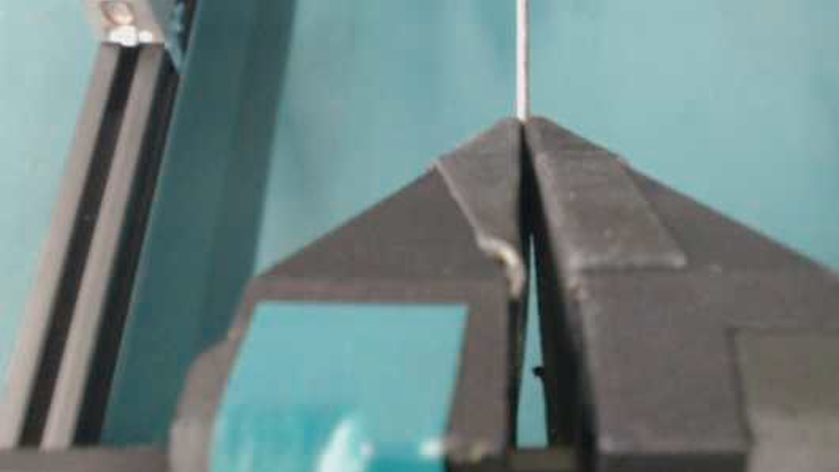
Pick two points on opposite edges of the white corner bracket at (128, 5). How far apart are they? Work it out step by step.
Real span: about 2.6 cm
Endpoints: (84, 5), (174, 5)
Span in the image = 174 - 84 = 90 px
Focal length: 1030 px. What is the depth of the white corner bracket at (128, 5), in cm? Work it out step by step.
Depth = focal length * real span / span in the image = 1030 * 2.6 / 90 = 29.8 cm
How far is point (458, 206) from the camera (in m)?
0.104
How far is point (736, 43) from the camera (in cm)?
35.9
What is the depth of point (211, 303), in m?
0.299
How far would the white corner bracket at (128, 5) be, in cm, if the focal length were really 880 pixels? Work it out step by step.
Depth = focal length * real span / span in the image = 880 * 2.6 / 90 = 25.4 cm
